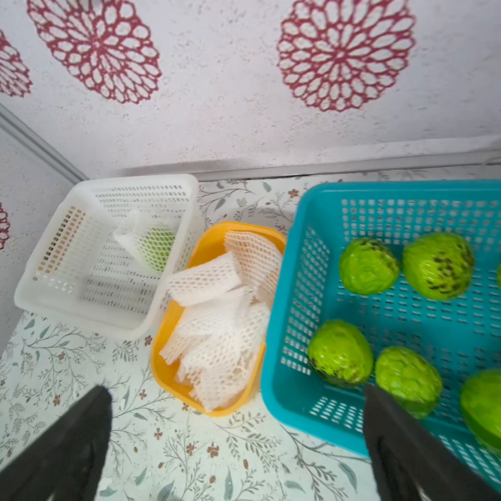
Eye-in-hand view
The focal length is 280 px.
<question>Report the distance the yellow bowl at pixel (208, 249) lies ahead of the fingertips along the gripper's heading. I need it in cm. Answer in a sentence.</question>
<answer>The yellow bowl at pixel (208, 249) lies ahead of the gripper tips, along the gripper axis, by 36.0 cm.</answer>
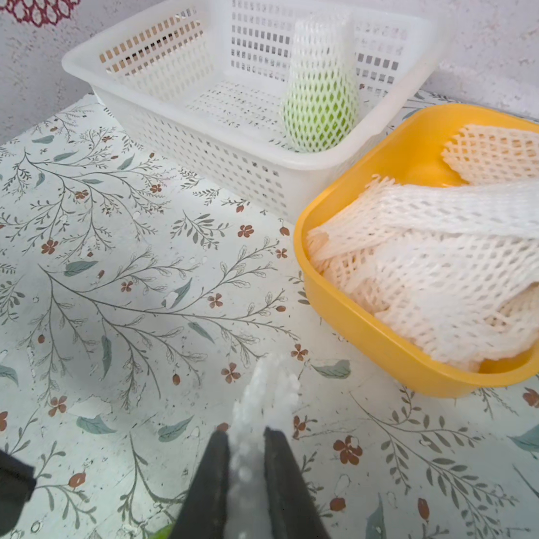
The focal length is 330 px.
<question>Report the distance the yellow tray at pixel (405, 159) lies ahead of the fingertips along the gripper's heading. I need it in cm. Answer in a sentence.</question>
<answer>The yellow tray at pixel (405, 159) lies ahead of the gripper tips, along the gripper axis, by 26.9 cm.</answer>
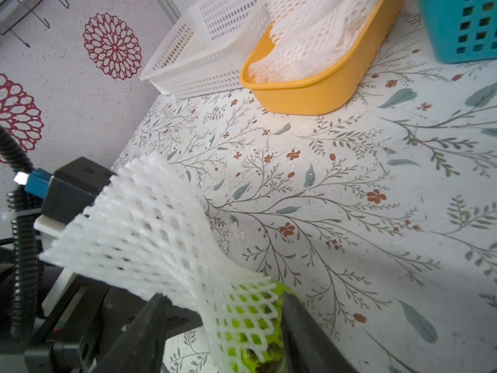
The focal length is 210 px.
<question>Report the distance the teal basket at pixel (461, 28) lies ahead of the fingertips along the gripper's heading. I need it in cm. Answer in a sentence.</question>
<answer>The teal basket at pixel (461, 28) lies ahead of the gripper tips, along the gripper axis, by 16.5 cm.</answer>
